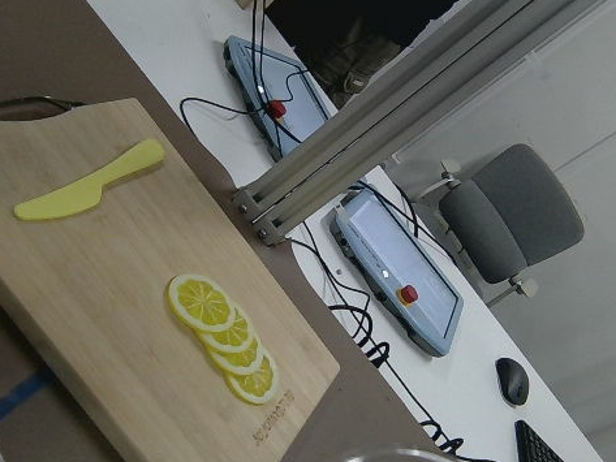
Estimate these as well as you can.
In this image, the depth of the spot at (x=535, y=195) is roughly 87.6in.
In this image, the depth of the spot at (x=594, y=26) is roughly 83.8in.
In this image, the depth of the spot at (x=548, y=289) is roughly 98.7in.
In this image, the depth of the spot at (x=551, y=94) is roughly 88.7in.
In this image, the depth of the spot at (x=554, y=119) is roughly 89.8in.
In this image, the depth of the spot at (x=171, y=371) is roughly 17.1in.
